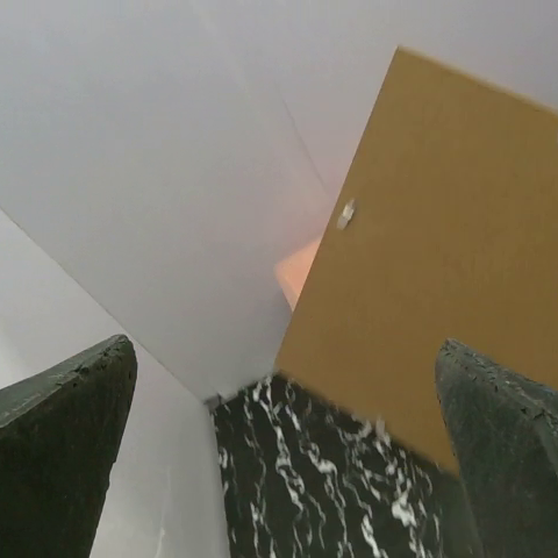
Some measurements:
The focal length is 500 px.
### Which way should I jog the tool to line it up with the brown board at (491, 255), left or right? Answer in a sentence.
Relative to the end effector, the brown board at (491, 255) falls on the right.

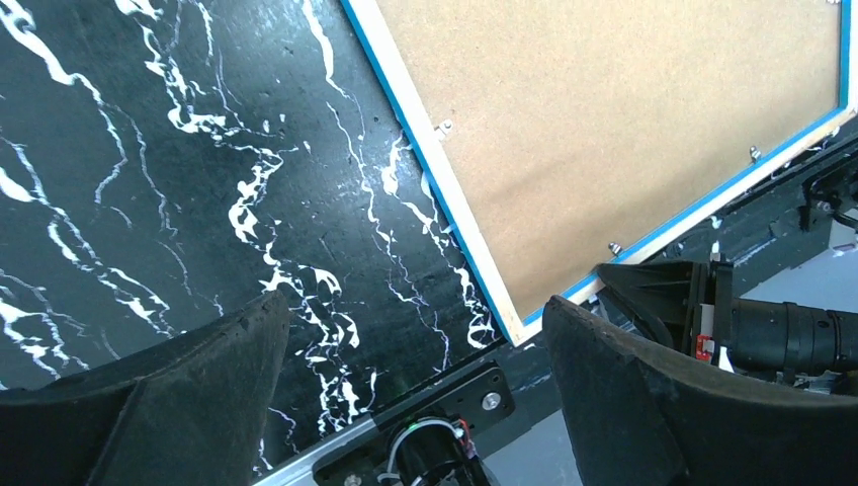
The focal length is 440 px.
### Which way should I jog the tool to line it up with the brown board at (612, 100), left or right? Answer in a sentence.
Relative to the end effector, the brown board at (612, 100) falls on the right.

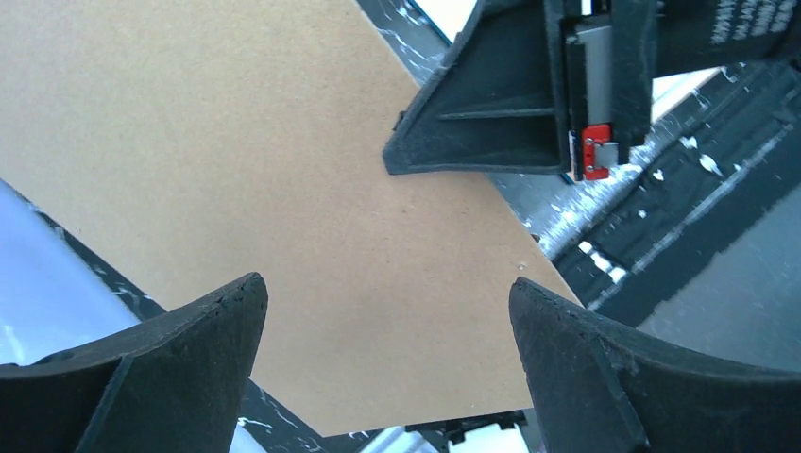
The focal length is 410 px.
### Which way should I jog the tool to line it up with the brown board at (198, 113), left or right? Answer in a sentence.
Relative to the end effector, the brown board at (198, 113) falls on the left.

